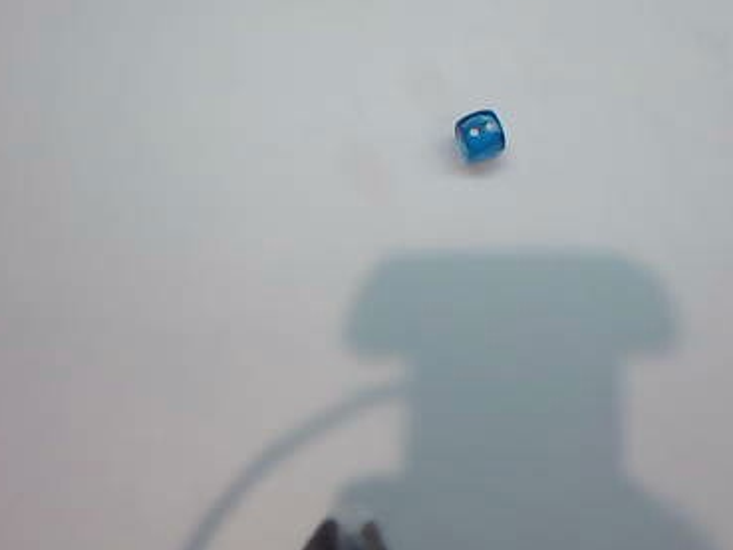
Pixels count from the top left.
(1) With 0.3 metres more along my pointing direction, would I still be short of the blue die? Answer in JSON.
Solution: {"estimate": false}
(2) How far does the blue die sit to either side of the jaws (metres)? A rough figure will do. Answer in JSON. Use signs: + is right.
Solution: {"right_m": 0.02}
